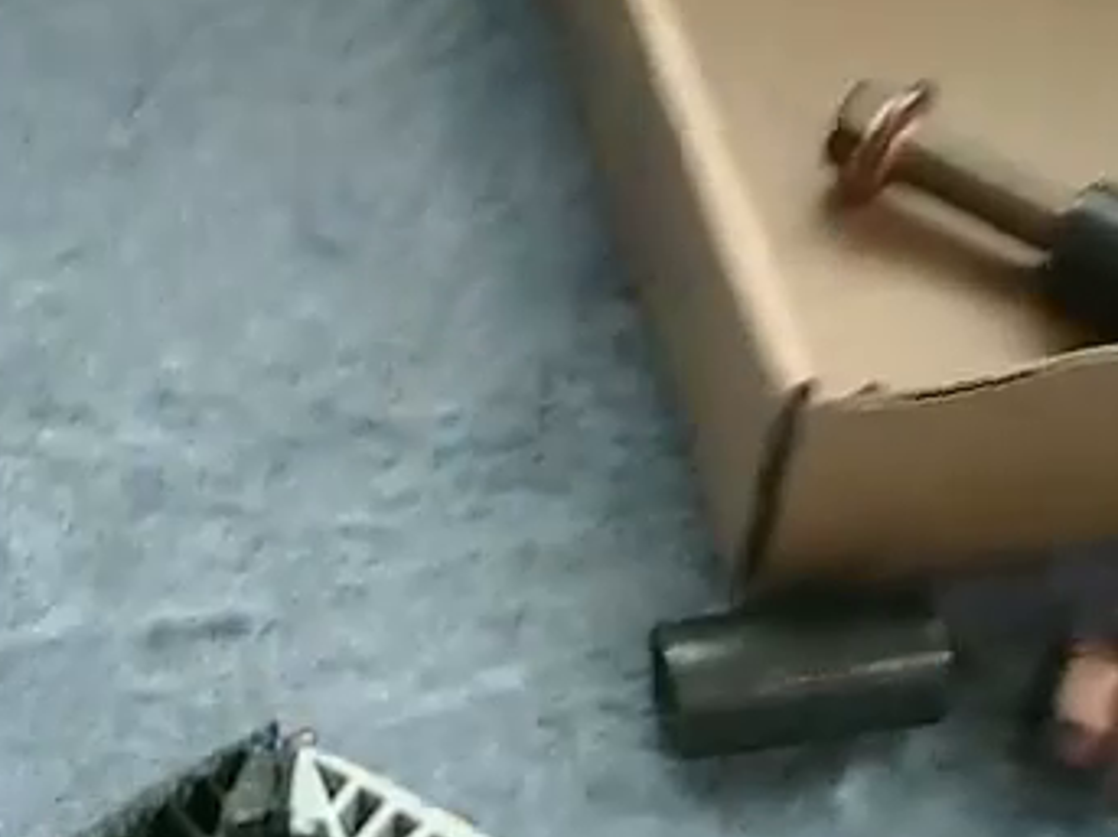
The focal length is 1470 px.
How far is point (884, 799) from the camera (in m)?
0.187
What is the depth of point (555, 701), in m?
0.199
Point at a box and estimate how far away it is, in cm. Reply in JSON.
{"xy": [1090, 451], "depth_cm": 18.0}
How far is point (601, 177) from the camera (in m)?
0.245
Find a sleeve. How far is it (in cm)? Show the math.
Location: (803, 675)
Opposite edges: (653, 690), (950, 650)
Apparent size = sqrt((950 - 653)^2 + (690 - 650)^2) = 300 px
Actual size: about 3.7 cm
Depth = focal length * actual size / apparent size = 1470 * 3.7 / 300 = 18.1 cm
